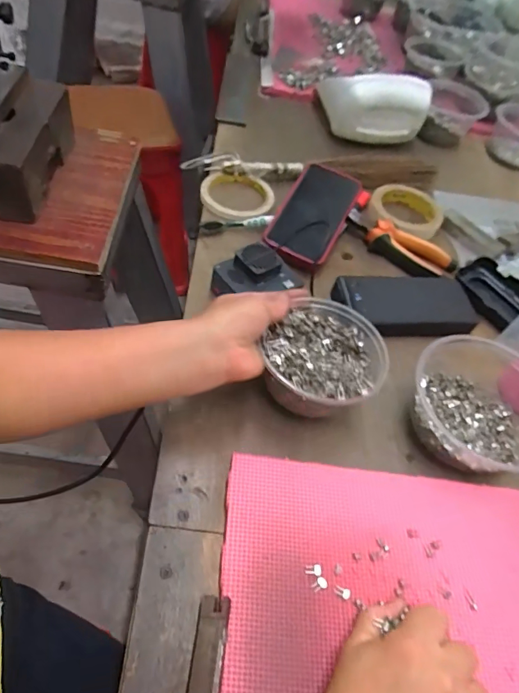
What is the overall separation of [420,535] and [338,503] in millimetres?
70

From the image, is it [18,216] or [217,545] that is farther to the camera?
[18,216]

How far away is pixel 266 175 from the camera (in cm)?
65.2

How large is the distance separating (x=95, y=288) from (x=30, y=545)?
2.199 ft

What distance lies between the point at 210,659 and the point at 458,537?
0.222 metres

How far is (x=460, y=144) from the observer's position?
0.804 m

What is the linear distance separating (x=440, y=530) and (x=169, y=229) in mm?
1228

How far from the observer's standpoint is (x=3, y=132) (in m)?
0.525

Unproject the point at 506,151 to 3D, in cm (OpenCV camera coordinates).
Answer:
(40.1, -31.1, 81.0)

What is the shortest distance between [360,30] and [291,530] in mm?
1016

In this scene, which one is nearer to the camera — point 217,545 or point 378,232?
point 217,545

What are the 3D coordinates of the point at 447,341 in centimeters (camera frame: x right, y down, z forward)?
(17.7, -0.1, 44.4)

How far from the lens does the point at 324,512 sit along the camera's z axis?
1.178 ft

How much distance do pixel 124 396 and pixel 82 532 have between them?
2.640 feet

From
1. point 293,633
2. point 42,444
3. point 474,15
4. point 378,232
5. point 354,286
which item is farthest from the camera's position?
point 474,15

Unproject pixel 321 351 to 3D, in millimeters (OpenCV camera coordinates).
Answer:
(55, 8, 421)

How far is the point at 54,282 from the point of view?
58.4 centimetres

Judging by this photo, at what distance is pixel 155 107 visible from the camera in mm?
1121

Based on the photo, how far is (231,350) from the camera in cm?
34.9

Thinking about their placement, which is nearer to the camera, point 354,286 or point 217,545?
point 217,545

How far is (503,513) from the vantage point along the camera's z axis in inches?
15.42

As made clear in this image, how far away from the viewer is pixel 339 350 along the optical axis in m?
0.427

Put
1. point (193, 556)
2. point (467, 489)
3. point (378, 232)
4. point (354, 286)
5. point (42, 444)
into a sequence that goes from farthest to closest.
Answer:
point (42, 444) → point (378, 232) → point (354, 286) → point (467, 489) → point (193, 556)
